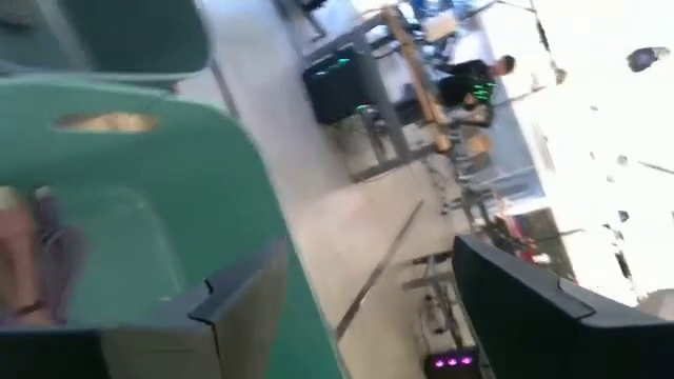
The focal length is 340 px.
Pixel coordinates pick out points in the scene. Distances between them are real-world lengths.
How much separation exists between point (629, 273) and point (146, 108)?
14.340ft

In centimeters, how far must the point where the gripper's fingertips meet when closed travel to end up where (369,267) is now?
269.0

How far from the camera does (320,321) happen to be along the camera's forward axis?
272mm

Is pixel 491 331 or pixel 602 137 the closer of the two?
pixel 491 331

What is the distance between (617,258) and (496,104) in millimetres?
1932

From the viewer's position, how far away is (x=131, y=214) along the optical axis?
0.280m

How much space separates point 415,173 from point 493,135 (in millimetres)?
1187

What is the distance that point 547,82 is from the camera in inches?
127.42

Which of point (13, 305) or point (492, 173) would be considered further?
point (492, 173)

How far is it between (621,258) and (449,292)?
5.603 feet

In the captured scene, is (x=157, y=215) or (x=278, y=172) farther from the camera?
(x=278, y=172)

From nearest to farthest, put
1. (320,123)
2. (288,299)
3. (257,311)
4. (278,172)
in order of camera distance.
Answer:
1. (257,311)
2. (288,299)
3. (278,172)
4. (320,123)

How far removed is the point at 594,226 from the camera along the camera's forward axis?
3352 millimetres

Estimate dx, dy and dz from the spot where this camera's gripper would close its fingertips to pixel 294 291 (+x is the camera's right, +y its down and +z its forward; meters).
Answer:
(-0.050, 0.064, 0.167)

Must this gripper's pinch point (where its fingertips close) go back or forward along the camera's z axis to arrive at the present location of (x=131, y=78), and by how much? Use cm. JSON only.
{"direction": "forward", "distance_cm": 8.0}

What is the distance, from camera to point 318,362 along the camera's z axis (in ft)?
0.906

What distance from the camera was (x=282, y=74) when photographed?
247.0 centimetres

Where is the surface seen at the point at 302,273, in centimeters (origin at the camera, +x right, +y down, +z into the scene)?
(-3.2, 6.7, 27.1)

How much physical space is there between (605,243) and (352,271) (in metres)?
2.680

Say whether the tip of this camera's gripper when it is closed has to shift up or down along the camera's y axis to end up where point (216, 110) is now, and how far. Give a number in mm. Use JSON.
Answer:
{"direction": "up", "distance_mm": 74}

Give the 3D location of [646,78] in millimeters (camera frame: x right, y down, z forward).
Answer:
(2657, -974, 2968)

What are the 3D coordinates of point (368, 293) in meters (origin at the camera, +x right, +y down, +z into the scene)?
(0.184, 0.778, 2.555)

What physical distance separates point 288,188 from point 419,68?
1.476 metres

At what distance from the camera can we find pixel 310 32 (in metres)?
3.127

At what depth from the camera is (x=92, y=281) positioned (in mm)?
241

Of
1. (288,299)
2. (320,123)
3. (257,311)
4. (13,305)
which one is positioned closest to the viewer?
(257,311)

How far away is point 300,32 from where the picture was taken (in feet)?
9.831
